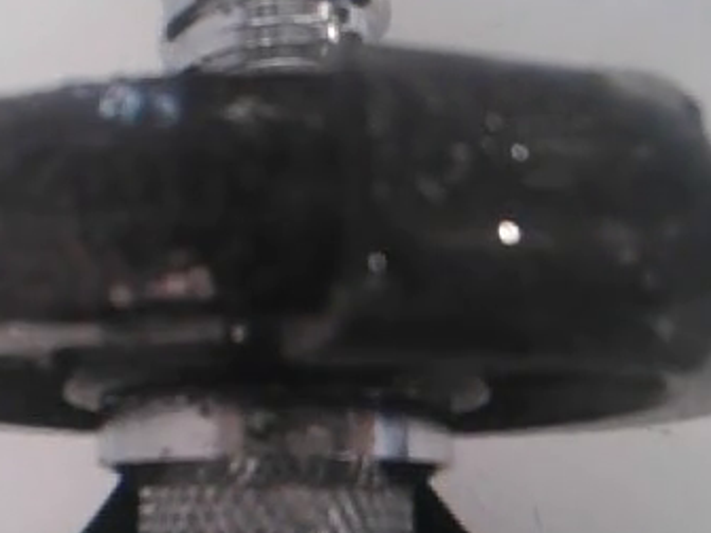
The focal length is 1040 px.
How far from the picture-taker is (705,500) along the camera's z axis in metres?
0.18

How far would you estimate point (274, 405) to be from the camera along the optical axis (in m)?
0.08

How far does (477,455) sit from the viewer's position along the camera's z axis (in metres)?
0.19

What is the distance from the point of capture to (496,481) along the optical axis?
0.601 feet

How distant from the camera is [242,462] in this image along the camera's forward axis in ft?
0.27

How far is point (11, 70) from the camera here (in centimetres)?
22.6
